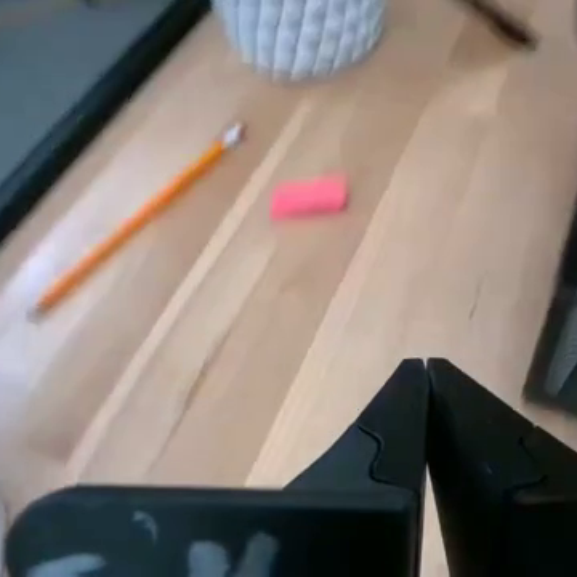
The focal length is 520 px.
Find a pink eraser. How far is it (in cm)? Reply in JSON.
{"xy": [303, 197], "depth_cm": 32.9}
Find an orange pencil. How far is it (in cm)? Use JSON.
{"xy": [64, 286], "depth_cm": 31.9}
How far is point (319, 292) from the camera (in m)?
0.29
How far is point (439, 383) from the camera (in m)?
0.09
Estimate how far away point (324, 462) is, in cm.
6.4
